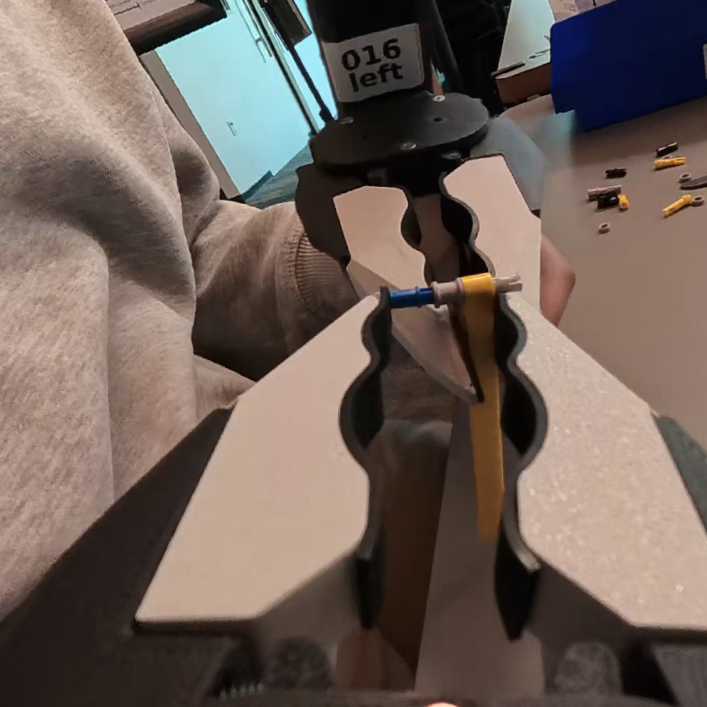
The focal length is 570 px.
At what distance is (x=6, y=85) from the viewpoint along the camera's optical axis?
25.5cm

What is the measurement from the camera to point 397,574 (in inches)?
9.45

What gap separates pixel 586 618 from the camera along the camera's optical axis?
0.063 m

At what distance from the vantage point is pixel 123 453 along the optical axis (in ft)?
0.754

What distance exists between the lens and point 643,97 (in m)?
0.484

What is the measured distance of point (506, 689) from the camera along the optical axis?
0.570 feet

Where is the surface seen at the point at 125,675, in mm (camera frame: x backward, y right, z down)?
(-63, -22, 33)

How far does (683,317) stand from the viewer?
0.264m

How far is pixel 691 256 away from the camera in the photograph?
11.71 inches

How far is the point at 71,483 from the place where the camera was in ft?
0.626
